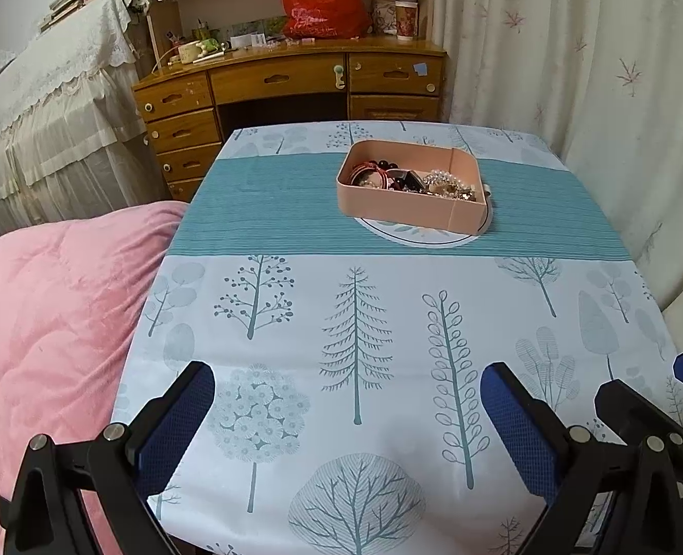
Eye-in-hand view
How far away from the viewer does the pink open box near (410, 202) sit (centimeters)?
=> 35 centimeters.
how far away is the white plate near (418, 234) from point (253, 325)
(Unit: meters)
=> 0.21 meters.
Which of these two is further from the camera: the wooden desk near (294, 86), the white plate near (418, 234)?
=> The wooden desk.
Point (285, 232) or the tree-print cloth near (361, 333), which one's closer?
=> The tree-print cloth near (361, 333).
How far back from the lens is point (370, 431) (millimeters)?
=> 231 millimeters.
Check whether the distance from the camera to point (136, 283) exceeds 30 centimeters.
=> Yes.
